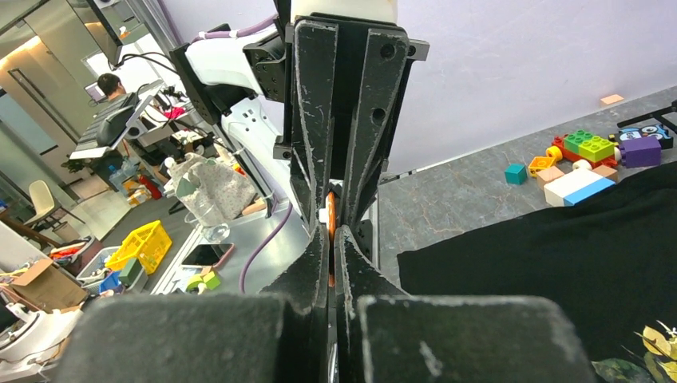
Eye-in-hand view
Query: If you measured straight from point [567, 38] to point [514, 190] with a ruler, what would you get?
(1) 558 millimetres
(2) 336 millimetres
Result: 2
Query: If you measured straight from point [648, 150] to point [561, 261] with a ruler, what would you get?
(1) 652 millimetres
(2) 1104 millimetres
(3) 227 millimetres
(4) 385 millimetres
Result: 3
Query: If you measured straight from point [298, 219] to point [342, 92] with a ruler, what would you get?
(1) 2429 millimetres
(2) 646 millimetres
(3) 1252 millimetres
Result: 2
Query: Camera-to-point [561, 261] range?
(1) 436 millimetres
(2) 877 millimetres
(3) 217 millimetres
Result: 1
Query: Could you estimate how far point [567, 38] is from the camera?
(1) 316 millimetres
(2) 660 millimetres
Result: 2
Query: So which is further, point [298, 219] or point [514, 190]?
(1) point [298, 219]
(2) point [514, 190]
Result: 1
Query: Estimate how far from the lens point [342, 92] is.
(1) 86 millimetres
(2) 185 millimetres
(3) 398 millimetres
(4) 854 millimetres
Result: 2
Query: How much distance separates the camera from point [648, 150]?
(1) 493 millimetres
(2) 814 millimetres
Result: 1
